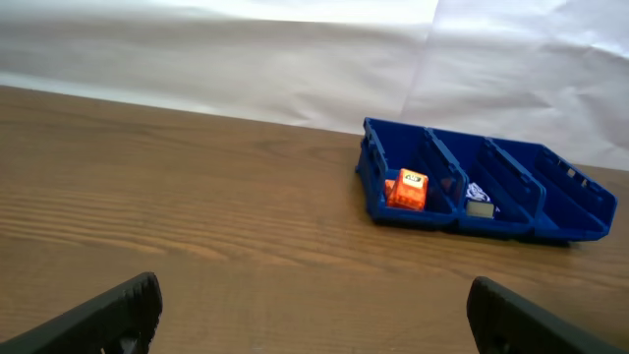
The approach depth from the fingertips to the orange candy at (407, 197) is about 0.271 m.
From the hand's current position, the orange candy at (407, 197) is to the right.
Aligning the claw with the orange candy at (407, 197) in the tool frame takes 0.103 m right and 0.119 m down.
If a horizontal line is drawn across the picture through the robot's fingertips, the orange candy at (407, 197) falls above it.
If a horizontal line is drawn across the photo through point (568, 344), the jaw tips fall above it.
